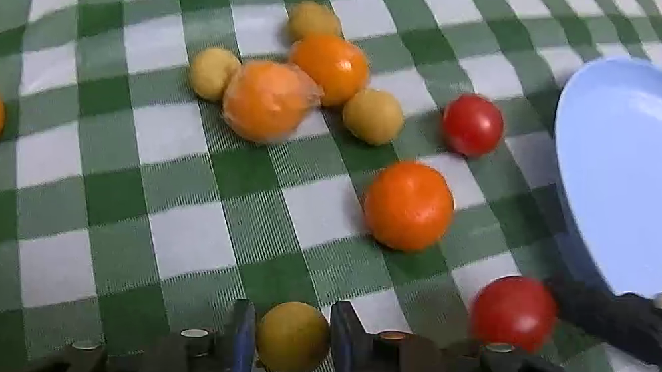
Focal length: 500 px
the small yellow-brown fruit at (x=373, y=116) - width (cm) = 2.8
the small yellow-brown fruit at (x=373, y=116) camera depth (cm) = 23.4
